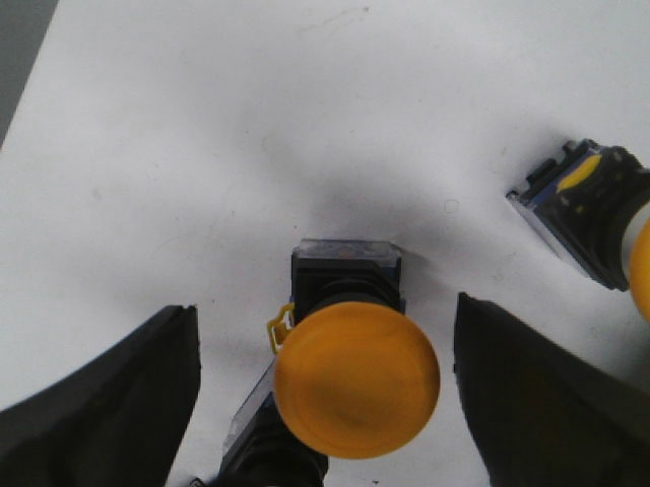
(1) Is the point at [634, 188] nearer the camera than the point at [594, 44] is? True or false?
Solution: true
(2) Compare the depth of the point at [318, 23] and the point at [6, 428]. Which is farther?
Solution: The point at [318, 23], I'd say.
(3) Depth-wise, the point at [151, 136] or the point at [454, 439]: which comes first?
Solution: Pretty sure it's the point at [151, 136].
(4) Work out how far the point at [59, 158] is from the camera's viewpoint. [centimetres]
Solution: I'd estimate 17.7cm.
